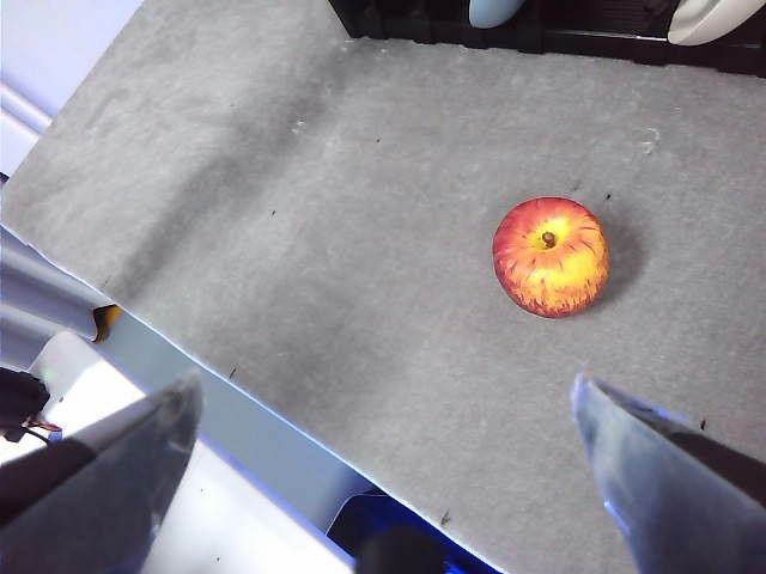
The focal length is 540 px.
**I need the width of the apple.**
Roughly 6.7 cm.

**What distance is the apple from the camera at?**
Roughly 31.8 cm.

